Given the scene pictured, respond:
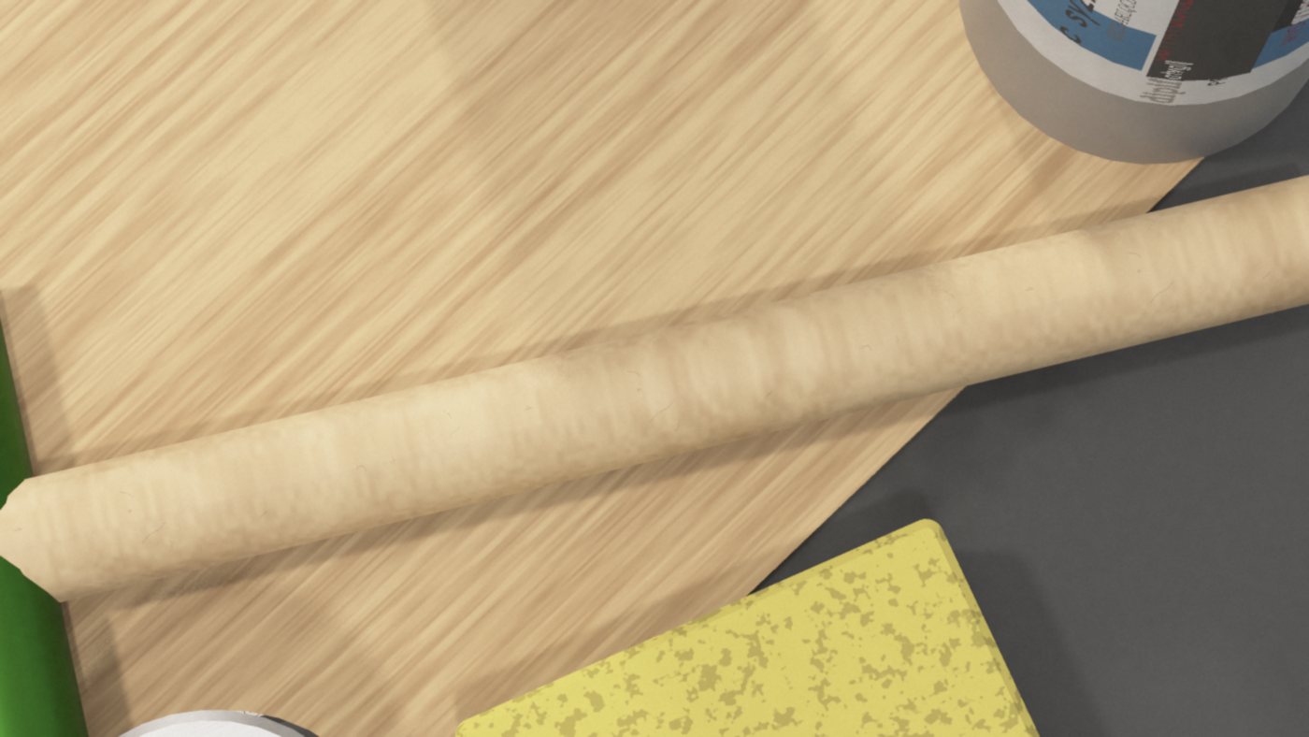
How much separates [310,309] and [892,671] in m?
0.140

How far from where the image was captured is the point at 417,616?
71.7 cm

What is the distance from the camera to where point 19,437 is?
0.708 meters

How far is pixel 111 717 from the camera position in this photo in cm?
71.2

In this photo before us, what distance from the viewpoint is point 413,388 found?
2.323ft

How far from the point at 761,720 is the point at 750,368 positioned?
6.9cm

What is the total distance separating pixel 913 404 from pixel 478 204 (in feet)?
0.313

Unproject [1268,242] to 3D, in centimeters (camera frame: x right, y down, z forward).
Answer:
(11.8, -2.4, 70.9)

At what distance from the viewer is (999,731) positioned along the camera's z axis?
0.680 m

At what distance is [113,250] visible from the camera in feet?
2.407

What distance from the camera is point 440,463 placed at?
2.295 ft

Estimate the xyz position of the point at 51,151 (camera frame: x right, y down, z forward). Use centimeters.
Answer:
(-12.1, -4.3, 73.8)

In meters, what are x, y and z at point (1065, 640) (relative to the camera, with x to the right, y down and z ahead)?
(0.080, 0.053, 0.718)

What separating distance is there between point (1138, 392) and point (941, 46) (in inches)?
3.17

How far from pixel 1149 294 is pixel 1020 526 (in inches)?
2.09

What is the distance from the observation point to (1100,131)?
0.723m

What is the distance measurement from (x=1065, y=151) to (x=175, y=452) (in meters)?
0.187

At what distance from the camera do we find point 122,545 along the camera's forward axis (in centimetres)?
69.6
